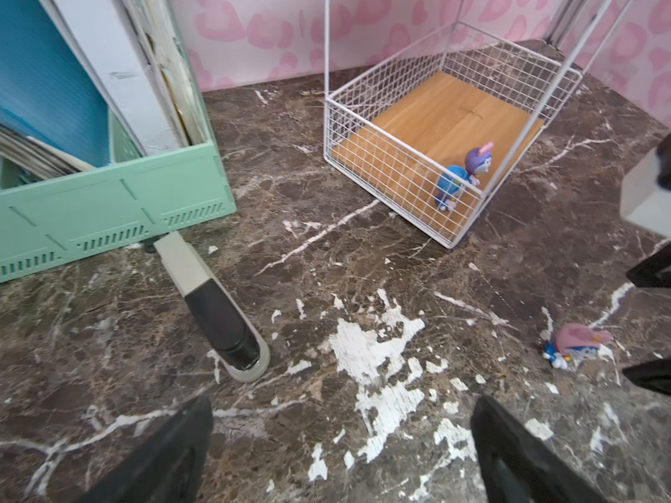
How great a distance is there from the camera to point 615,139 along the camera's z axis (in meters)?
0.440

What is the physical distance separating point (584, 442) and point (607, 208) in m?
0.284

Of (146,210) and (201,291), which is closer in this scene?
(201,291)

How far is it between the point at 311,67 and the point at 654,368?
57.4 cm

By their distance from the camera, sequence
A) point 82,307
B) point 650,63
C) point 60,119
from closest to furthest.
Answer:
point 60,119, point 82,307, point 650,63

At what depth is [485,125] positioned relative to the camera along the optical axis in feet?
1.375

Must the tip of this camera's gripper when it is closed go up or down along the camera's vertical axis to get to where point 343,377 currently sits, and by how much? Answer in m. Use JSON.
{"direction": "down", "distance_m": 0.053}

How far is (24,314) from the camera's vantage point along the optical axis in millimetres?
261

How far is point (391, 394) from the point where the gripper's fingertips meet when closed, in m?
0.165

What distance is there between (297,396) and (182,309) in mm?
133

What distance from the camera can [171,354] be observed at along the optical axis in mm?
249

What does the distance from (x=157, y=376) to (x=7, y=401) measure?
111 mm

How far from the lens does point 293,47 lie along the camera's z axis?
0.485 metres

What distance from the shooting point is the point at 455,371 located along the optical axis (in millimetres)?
252

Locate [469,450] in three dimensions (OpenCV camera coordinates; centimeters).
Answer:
(10.6, 14.8, 22.2)

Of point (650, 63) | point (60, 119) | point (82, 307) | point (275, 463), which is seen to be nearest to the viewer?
point (275, 463)

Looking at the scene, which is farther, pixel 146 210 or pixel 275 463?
pixel 146 210

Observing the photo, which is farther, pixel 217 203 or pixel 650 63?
pixel 650 63

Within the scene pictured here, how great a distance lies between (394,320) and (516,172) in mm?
283

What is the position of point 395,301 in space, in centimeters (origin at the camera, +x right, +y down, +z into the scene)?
(6.0, 4.7, 28.4)

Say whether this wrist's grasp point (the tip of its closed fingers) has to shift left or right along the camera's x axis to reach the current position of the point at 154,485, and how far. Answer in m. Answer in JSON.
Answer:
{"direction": "left", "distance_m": 0.043}

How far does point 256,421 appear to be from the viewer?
0.227m

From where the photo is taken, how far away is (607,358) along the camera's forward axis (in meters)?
0.263

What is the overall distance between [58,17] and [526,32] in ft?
2.691

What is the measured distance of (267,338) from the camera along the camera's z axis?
10.24 inches

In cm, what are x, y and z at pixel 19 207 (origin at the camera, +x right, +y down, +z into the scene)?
(-25.3, -3.3, 22.9)

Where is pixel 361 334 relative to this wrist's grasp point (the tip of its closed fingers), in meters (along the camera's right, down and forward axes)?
(0.023, 0.023, 0.170)
